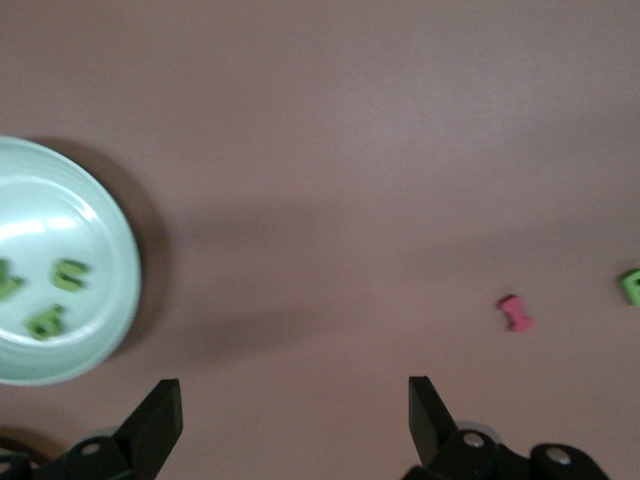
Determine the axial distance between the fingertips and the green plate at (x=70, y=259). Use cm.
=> 16.3 centimetres
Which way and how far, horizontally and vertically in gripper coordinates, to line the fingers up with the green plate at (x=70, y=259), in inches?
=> 7.8 inches to the left, 1.0 inches up
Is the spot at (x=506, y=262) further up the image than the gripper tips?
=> yes
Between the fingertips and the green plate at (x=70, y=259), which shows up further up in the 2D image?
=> the green plate at (x=70, y=259)
